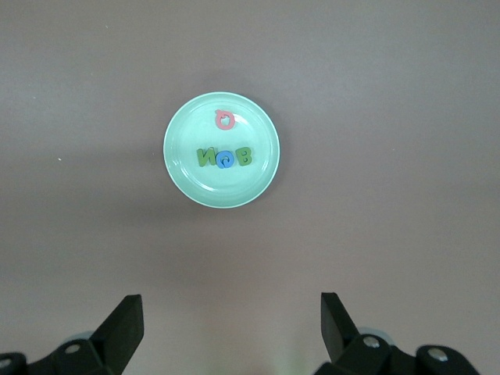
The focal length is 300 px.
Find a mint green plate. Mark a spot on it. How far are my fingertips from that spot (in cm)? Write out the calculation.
Where the fingertips would meet: at (231, 298), depth ≈ 16.4 cm
Mint green plate: at (235, 146), depth ≈ 53.2 cm
Ahead = object depth − fingertip depth = 53.2 − 16.4 = 36.8 cm
Right of the fingertips ≈ -1.8 cm
Down from the fingertips ≈ -13.4 cm
Total distance = √(ahead² + right² + down²) = √(36.8² + (-1.8)² + (-13.4)²) = 39.2 cm
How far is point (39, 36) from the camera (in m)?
0.499
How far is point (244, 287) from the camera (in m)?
0.604
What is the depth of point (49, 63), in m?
0.509
